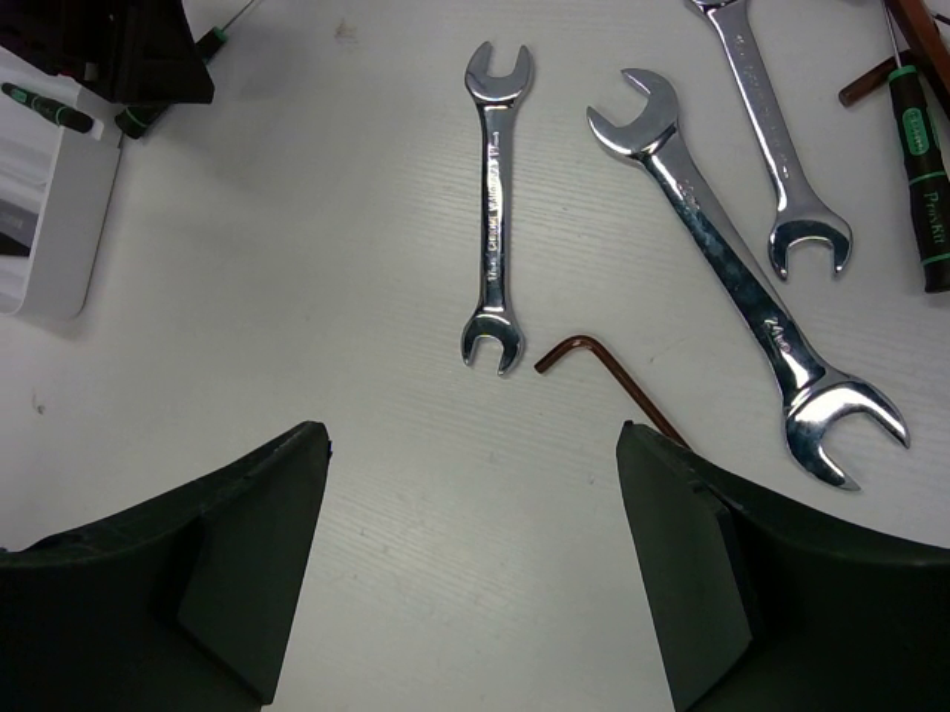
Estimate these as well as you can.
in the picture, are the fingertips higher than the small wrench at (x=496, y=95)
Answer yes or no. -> No.
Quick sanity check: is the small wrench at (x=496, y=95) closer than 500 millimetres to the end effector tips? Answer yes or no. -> yes
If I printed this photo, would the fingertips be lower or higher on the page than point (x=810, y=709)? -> In the photo, the fingertips appear higher than point (x=810, y=709).
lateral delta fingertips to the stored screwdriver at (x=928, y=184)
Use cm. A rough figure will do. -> Compared with the fingertips, the stored screwdriver at (x=928, y=184) sits off to the side by 19 centimetres to the right.
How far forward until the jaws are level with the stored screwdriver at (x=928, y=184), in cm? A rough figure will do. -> Moving straight along its axis, the tool tip reaches the level of the stored screwdriver at (x=928, y=184) after 13 centimetres.
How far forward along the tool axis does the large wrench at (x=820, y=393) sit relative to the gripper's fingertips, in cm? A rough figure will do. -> Only counting the approach direction, the large wrench at (x=820, y=393) is forward of the fingertip plane by 7 centimetres.
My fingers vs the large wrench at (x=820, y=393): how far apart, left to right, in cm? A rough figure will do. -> The side offset from the fingertips to the large wrench at (x=820, y=393) works out to 16 centimetres to the right.
